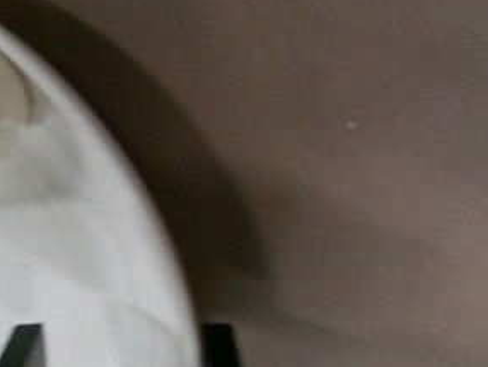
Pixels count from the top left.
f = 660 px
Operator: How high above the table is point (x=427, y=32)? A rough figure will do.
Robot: 0 inches
